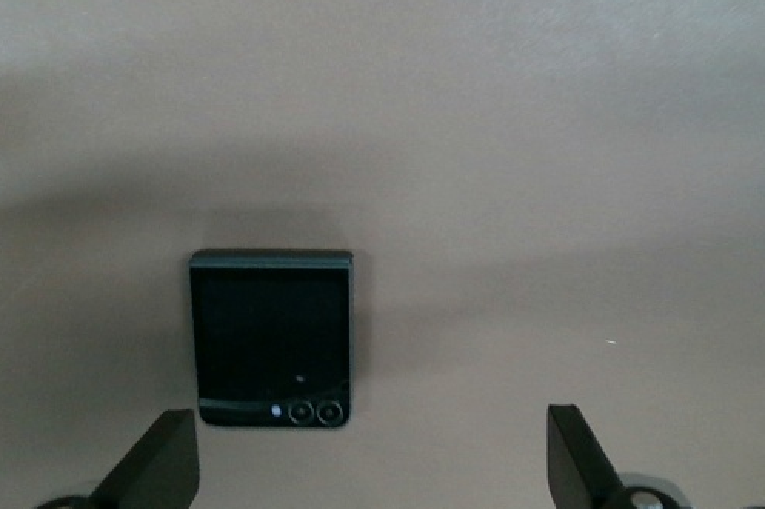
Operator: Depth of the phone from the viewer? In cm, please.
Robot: About 26.3cm
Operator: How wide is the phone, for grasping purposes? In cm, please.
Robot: About 7.0cm
